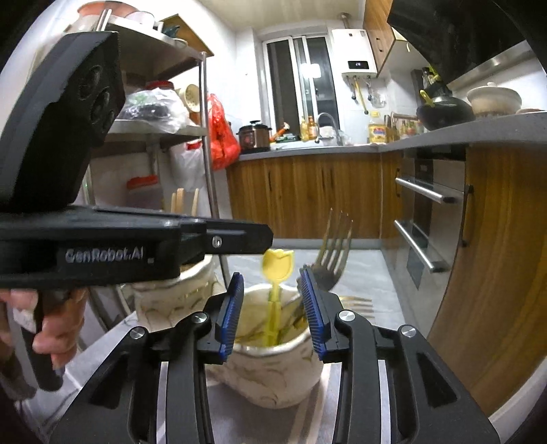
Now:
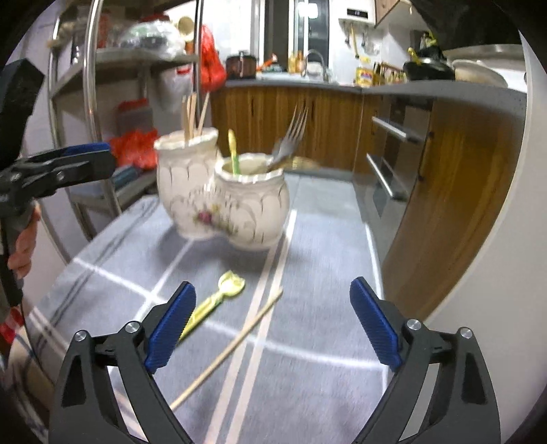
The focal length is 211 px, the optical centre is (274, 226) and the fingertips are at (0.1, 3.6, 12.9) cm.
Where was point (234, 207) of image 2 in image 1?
[245, 379]
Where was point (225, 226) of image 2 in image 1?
[233, 389]
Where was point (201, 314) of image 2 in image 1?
out of view
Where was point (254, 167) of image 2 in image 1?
[270, 312]
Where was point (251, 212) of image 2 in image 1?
[269, 387]
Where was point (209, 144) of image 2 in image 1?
[196, 278]
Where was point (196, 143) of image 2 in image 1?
[180, 281]
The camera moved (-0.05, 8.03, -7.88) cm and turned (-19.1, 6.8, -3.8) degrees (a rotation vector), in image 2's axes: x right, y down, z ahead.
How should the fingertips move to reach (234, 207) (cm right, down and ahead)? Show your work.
Match in image 1: (245, 379)
Lens distortion: too large to triangulate
Estimated depth ≈ 21.9 cm
Right of the camera = (x − centre x) × depth / focal length = (234 − 274) × 21.9 / 211 = -4.2 cm
Down from the camera = (y − centre y) × depth / focal length = (207 − 226) × 21.9 / 211 = -2.0 cm
From the fingertips = (right, down, depth) − fingertips = (-4.2, -2.0, 21.9) − (0.1, 3.6, 12.9) = (-4.3, -5.6, 9.0) cm
Between the fingers? no
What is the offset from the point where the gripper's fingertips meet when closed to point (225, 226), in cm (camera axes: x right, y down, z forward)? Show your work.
Match in image 1: (233, 389)
Lens distortion: too large to triangulate
Estimated depth ≈ 24.1 cm
Right of the camera = (x − centre x) × depth / focal length = (225 − 274) × 24.1 / 211 = -5.6 cm
Down from the camera = (y − centre y) × depth / focal length = (226 − 226) × 24.1 / 211 = 0.0 cm
From the fingertips = (right, down, depth) − fingertips = (-5.6, 0.0, 24.1) − (0.1, 3.6, 12.9) = (-5.7, -3.6, 11.2) cm
Between the fingers? no
